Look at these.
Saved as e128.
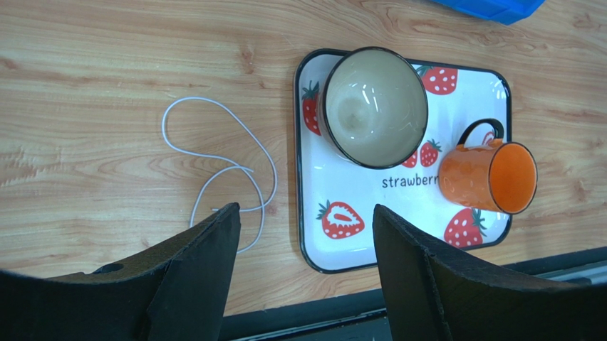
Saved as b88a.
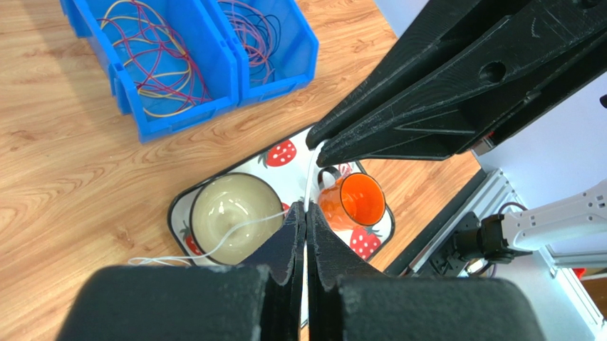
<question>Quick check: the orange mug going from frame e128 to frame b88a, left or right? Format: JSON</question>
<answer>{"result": "left"}</answer>
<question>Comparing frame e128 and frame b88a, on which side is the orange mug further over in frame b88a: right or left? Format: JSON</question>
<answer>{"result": "left"}</answer>
